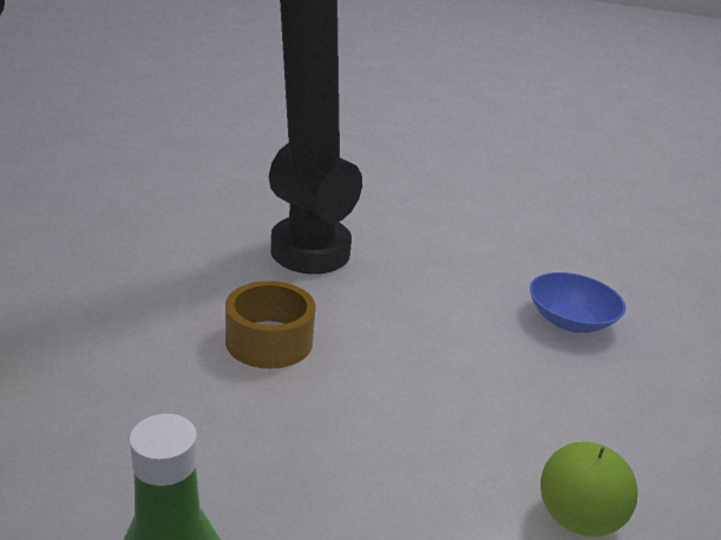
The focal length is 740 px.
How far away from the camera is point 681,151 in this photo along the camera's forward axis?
1.463 m

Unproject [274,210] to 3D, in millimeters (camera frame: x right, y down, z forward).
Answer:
(-124, -86, 1070)

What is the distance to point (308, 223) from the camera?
0.912 meters

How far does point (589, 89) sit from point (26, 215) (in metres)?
1.328

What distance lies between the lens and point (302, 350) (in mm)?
769

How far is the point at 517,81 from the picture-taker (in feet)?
5.849

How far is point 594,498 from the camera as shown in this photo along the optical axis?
22.52 inches

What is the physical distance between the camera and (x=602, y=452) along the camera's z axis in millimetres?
587

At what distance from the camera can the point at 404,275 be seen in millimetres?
947

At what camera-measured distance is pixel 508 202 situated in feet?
3.854

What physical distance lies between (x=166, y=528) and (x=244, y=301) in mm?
456

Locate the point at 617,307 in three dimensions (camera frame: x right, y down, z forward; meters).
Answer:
(0.305, 0.044, 0.882)

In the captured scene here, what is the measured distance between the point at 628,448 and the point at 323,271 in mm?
408

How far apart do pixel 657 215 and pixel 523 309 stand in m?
0.417

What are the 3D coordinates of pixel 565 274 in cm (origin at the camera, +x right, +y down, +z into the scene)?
(25.5, 0.5, 92.5)

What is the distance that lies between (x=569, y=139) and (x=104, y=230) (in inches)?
35.97

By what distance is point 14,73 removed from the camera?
4.862 ft
